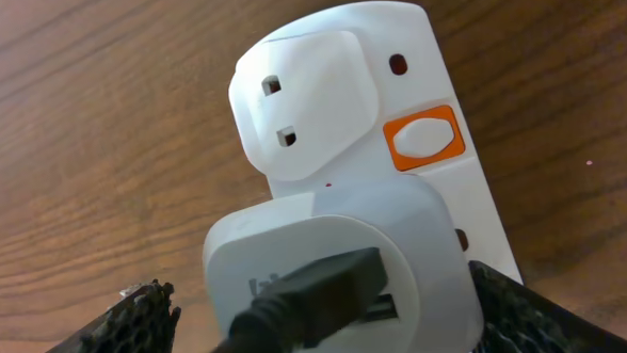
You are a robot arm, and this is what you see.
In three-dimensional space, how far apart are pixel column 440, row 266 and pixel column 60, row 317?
21.9cm
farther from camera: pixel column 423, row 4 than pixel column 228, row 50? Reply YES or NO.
NO
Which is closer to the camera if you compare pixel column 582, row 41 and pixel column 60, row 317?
pixel column 582, row 41
